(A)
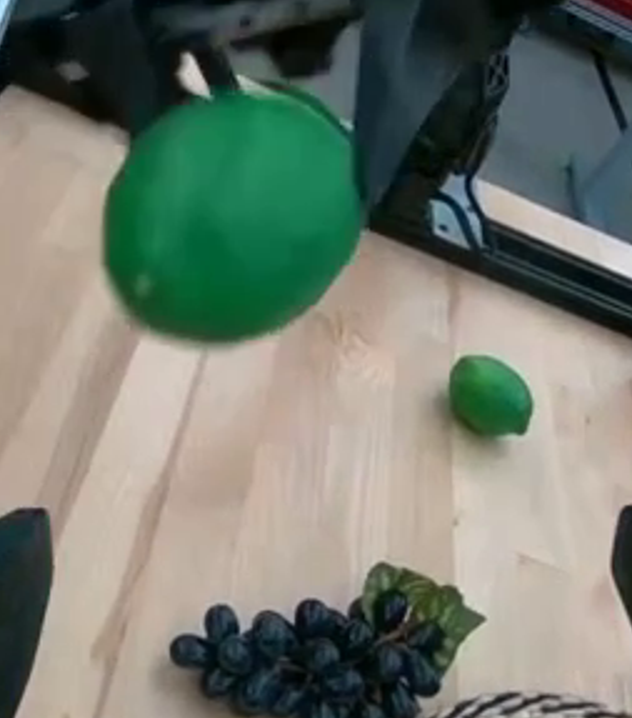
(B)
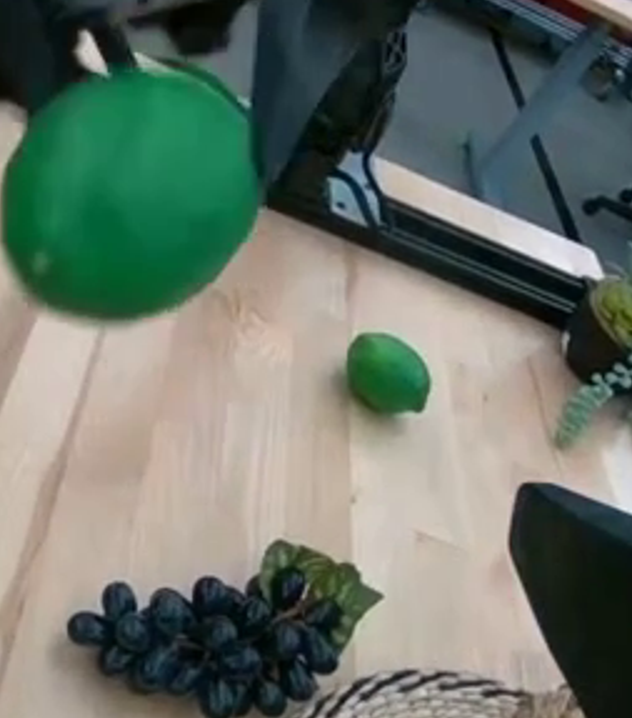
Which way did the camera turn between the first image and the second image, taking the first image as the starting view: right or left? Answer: right
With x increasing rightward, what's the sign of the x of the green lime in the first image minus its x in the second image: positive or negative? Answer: positive
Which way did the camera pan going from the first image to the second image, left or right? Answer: right
